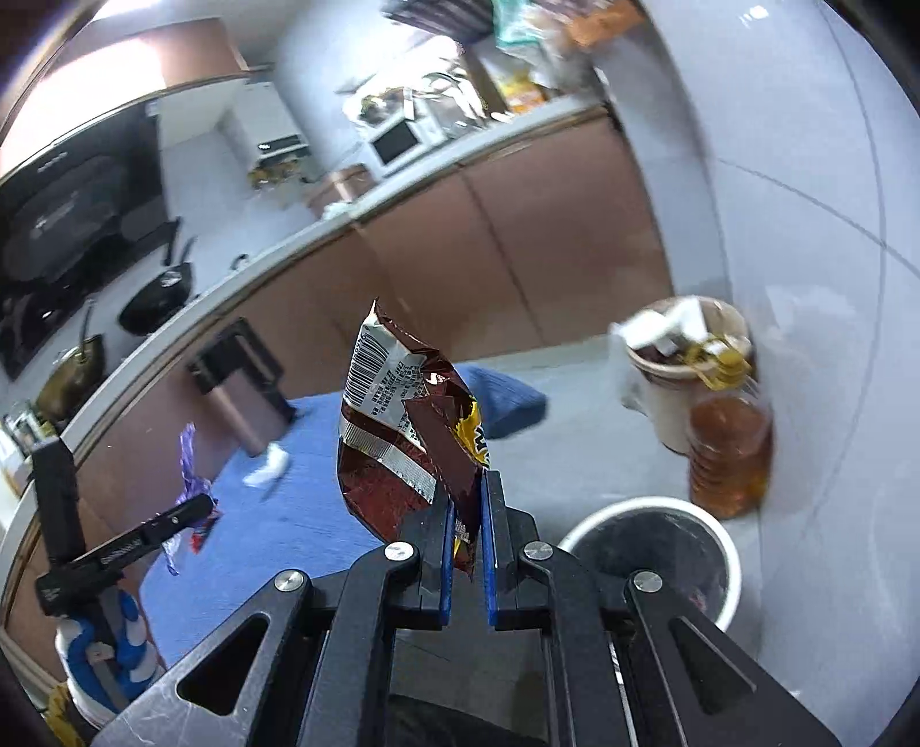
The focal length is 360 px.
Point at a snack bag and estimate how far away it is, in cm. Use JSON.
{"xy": [394, 426], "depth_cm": 13.5}
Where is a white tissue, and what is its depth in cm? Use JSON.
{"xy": [276, 457], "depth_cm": 49.6}
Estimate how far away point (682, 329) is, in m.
0.644
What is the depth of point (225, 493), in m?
0.556
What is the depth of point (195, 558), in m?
0.417
